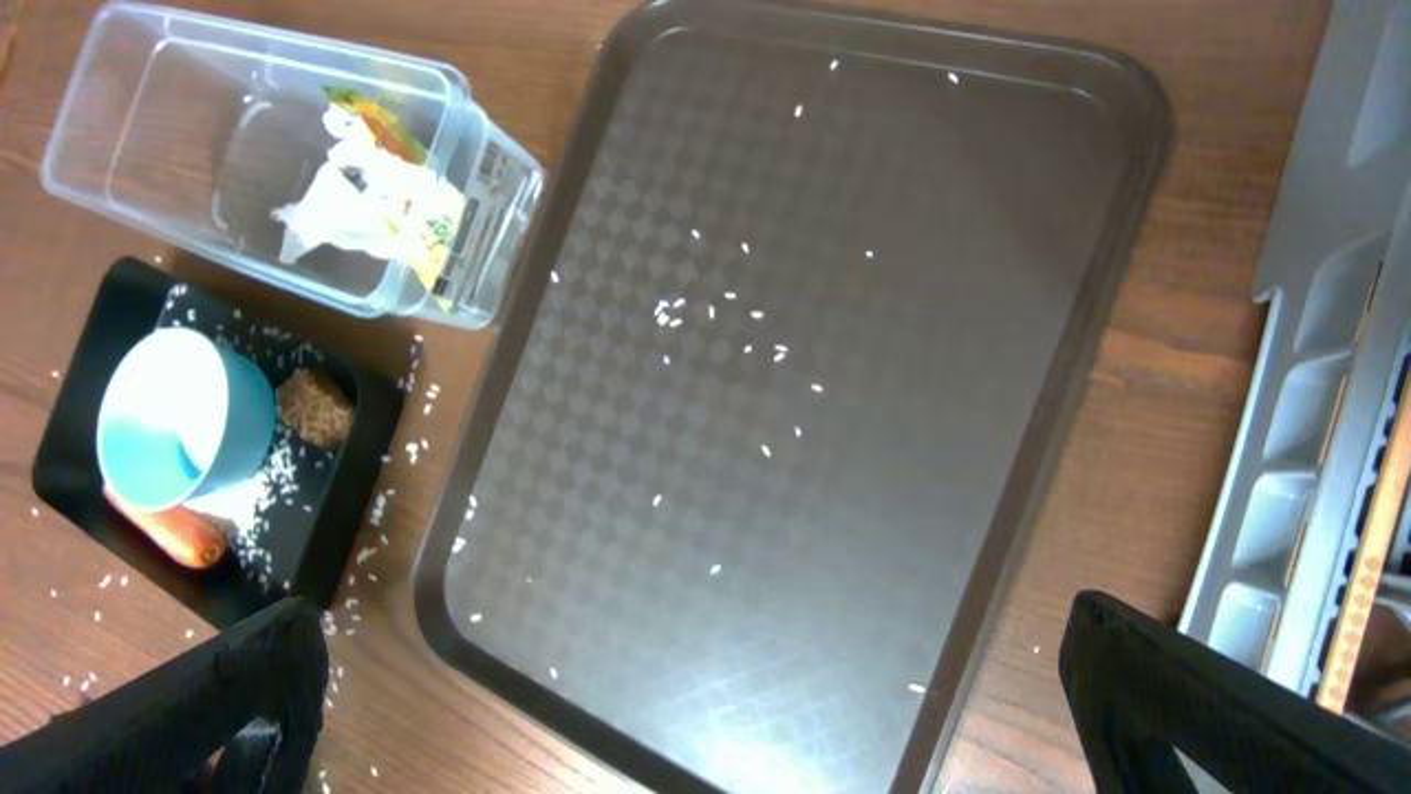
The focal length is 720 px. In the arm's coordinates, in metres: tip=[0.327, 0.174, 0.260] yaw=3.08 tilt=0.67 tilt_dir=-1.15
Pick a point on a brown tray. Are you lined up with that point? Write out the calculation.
Brown tray: at (869, 173)
Going straight down, the gripper lands at: (896, 549)
Error right in the picture ≈ -0.005 m
Error up in the picture ≈ 0.189 m
Picture right, in the arm's axes = (cos(yaw), sin(yaw)) = (cos(3.08), sin(3.08)) = (-0.998, 0.062)
Picture up, in the arm's axes = (-sin(yaw), cos(yaw)) = (-0.062, -0.998)
Move = error right · picture right + error up · picture up = -0.005 · (-0.998, 0.062) + 0.189 · (-0.062, -0.998) = (-0.007, -0.189) m
Goal = tip + move = (0.327, 0.174) + (-0.007, -0.189) = (0.320, -0.015) m
Length of the move = √((-0.007)² + (-0.189)²) = 0.189 m
Lined up (within 0.02 m)? 0.189 ≥ 0.02, so no
